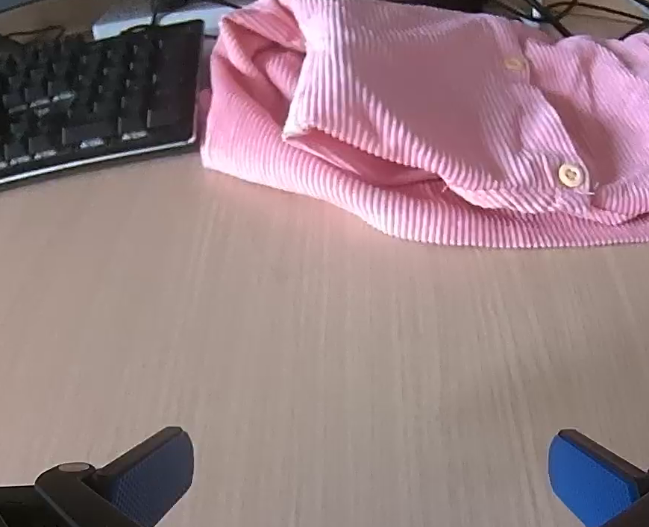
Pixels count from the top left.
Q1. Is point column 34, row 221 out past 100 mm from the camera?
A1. Yes

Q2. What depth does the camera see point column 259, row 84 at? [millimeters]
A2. 324 mm

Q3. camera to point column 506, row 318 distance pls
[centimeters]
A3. 22.7 cm

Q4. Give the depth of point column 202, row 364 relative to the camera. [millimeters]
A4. 223 mm

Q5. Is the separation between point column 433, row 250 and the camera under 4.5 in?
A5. No

